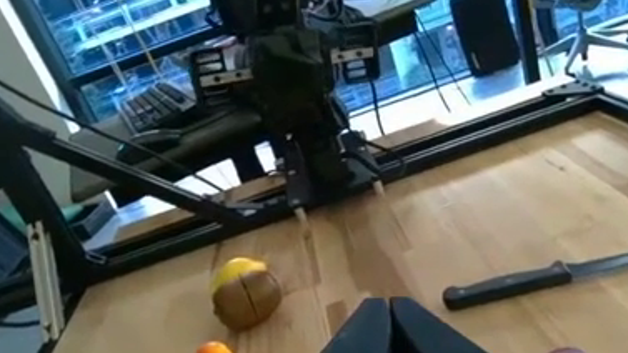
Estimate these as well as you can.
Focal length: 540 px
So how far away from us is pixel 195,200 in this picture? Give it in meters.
0.708m

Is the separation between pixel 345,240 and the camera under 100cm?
yes

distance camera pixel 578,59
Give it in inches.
133.5in

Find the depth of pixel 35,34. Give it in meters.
3.502m

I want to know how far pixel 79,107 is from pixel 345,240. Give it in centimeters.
342.3cm

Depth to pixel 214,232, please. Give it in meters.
0.723m

